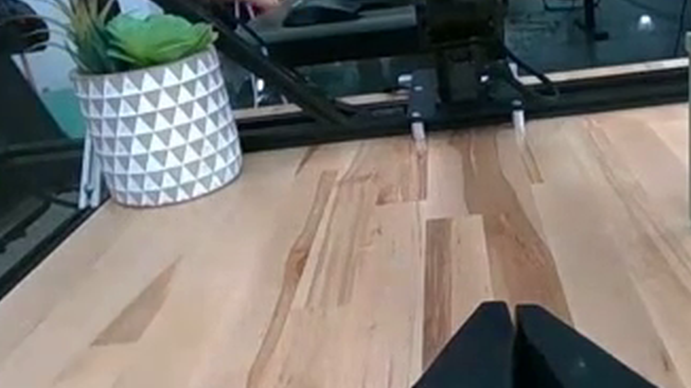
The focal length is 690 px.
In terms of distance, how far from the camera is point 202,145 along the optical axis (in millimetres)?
692

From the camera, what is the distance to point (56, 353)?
47.3cm

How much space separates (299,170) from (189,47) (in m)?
0.15

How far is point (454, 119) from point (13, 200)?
0.47 meters

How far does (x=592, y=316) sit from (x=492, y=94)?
400 millimetres

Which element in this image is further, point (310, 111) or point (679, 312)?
point (310, 111)

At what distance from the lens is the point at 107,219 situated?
26.97 inches

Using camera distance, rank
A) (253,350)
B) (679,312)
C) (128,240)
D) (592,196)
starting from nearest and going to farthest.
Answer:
(679,312) → (253,350) → (592,196) → (128,240)

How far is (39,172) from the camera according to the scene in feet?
2.75

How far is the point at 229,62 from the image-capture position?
30.35 inches

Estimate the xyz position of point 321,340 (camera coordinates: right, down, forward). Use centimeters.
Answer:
(-1.3, 8.9, 42.7)

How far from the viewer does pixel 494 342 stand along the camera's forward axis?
0.09 metres

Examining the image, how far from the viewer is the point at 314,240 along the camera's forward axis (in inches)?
22.12

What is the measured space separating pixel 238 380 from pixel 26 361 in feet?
0.51

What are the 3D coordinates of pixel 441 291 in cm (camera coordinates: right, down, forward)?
(6.5, 6.5, 45.2)

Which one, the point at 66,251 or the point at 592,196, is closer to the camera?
the point at 592,196

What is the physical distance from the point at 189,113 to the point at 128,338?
26.6cm

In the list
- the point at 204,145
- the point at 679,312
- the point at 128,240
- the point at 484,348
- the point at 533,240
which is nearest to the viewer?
the point at 484,348

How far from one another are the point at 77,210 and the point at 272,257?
0.27m

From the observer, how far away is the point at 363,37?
3.694 ft

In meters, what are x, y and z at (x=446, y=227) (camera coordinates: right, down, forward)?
(0.081, 0.027, 0.539)

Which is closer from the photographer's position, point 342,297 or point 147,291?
point 342,297

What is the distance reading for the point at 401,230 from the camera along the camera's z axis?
549 millimetres
